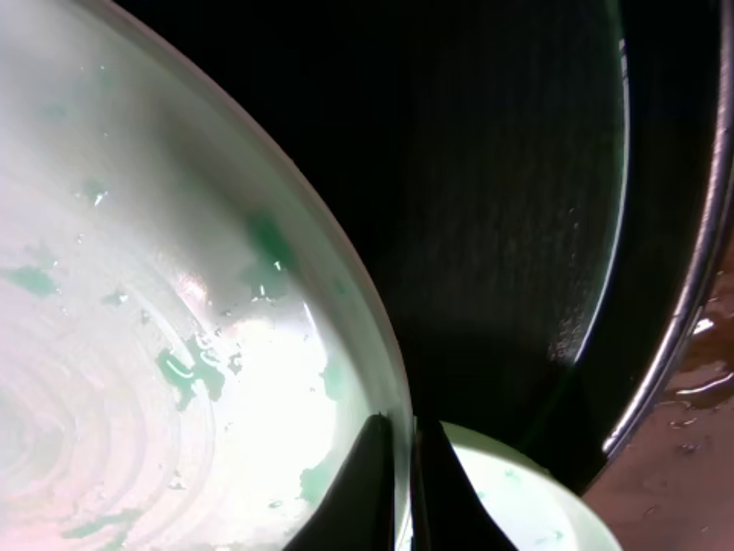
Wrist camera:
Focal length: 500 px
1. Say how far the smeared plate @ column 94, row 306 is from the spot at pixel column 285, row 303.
0.038 meters
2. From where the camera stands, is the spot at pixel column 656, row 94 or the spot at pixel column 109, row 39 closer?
the spot at pixel column 109, row 39
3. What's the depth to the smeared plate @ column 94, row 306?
0.104 meters
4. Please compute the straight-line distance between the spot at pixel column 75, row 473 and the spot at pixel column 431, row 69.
0.124 meters
